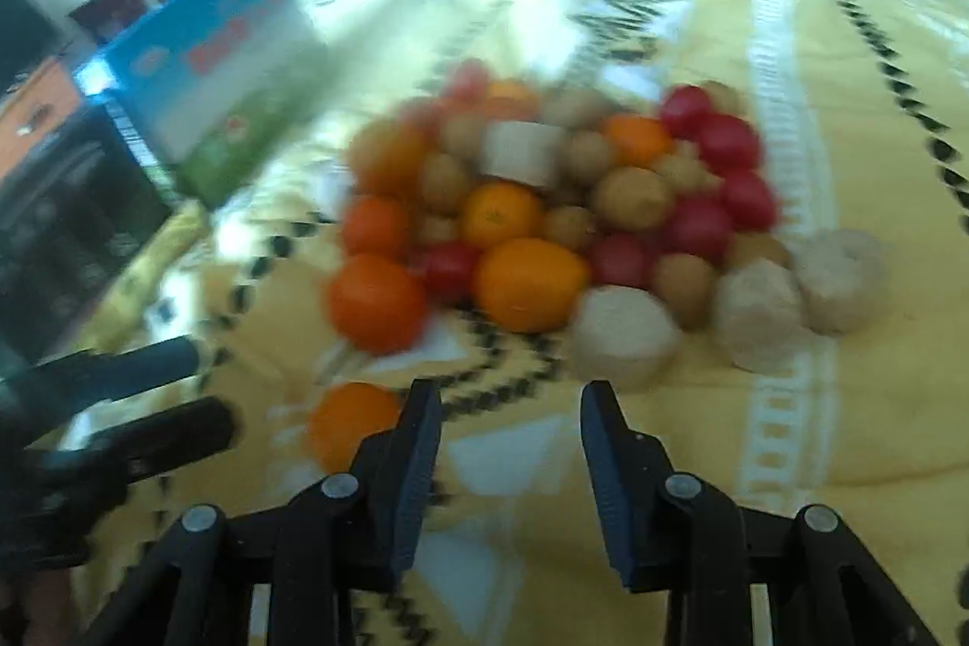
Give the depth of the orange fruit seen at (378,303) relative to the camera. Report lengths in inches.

6.9 in

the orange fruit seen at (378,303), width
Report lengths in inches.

1.7 in

